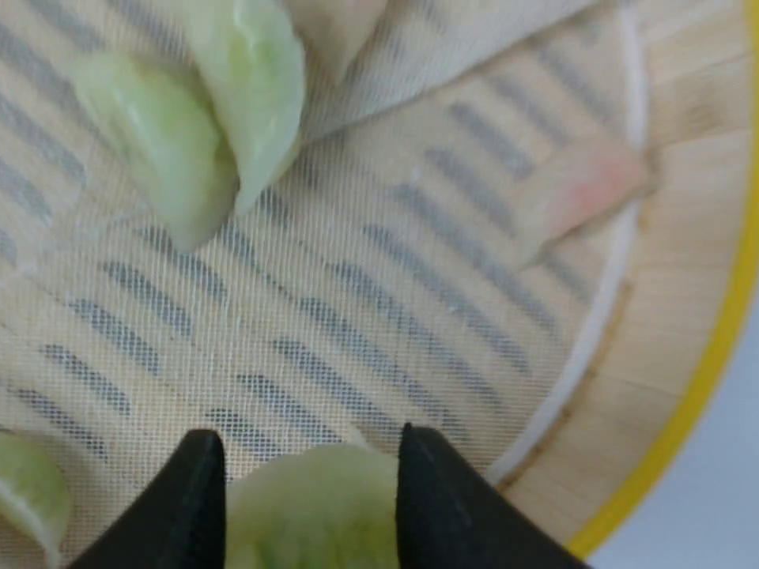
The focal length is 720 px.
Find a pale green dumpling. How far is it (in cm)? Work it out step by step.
Position in the image: (244, 44)
Edge pixels: (215, 105), (304, 79)
Apparent size = sqrt((304 - 215)^2 + (105 - 79)^2) = 93 px
True size: about 2.2 cm
Distance = focal length * true size / apparent size = 720 * 2.2 / 93 = 17.0 cm
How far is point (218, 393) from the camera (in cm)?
19.2
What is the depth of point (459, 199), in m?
0.19
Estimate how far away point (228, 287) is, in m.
0.19
